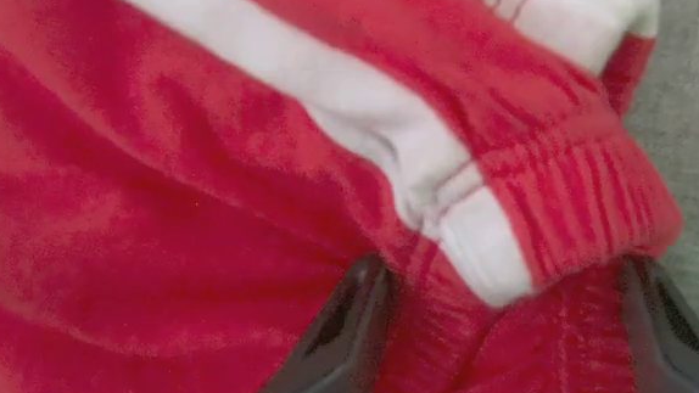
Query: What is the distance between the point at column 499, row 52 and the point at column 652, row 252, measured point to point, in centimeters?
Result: 3.8 cm
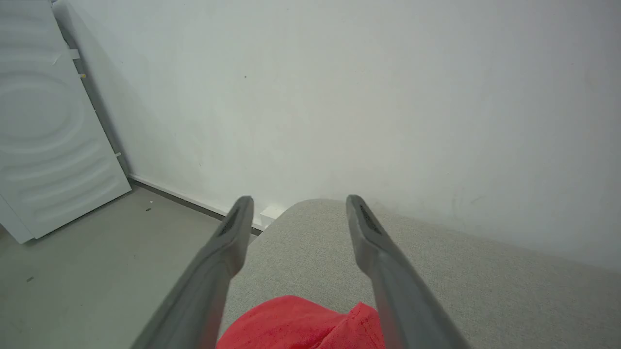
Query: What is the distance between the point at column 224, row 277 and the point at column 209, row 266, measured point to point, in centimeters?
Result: 0.6 cm
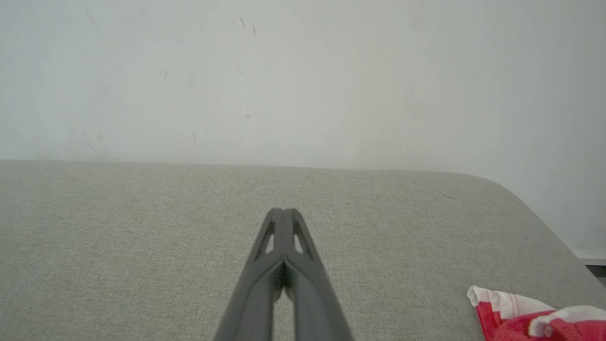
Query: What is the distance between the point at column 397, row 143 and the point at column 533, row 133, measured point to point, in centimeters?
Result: 24.3 cm
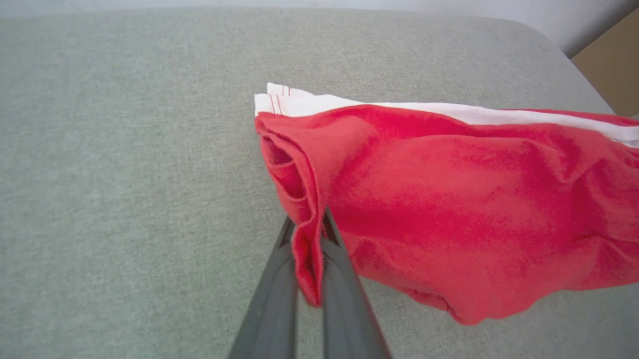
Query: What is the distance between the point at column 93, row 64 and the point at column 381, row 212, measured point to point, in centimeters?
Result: 24.9 cm
